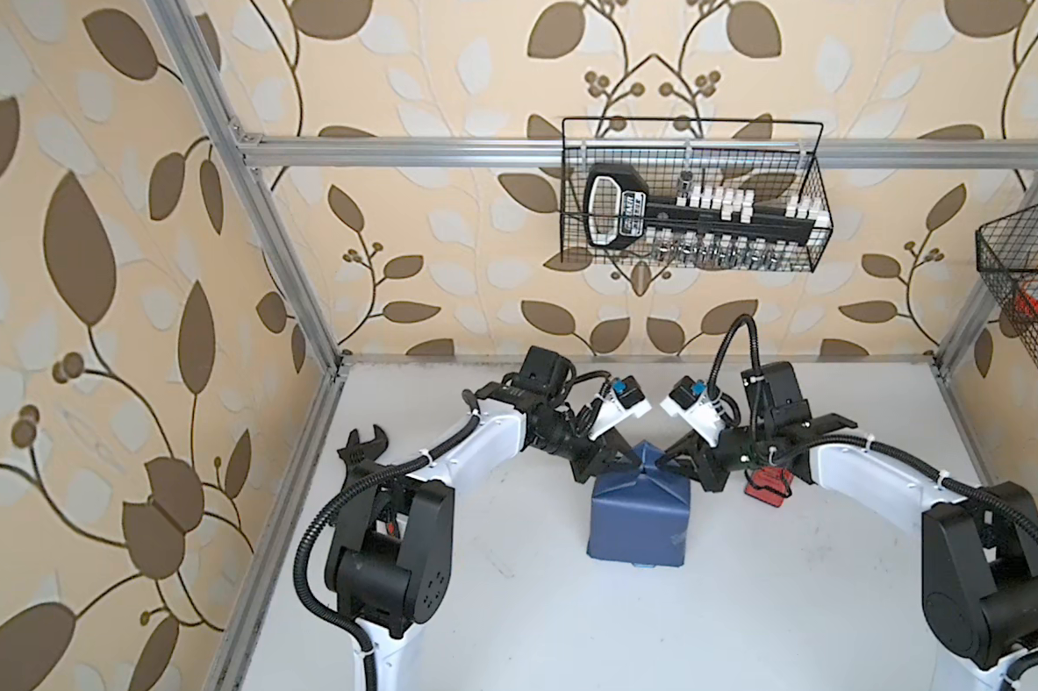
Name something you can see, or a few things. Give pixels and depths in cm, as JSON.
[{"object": "red white object in basket", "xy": [1034, 294], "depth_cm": 89.9}, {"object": "black socket set tool", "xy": [696, 225], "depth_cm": 86.9}]
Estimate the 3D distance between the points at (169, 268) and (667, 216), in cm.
64.5
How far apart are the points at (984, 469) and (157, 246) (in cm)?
129.6
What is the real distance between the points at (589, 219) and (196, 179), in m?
0.541
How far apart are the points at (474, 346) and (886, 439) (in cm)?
76.2
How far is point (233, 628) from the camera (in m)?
0.953
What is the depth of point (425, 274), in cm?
111.8
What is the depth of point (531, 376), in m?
0.803
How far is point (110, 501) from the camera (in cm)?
72.5
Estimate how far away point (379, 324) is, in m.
1.203
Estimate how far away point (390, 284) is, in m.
1.135
